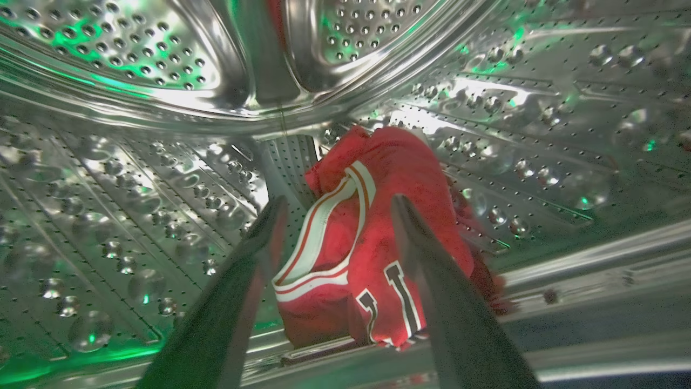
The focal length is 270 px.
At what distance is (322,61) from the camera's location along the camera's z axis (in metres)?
0.307
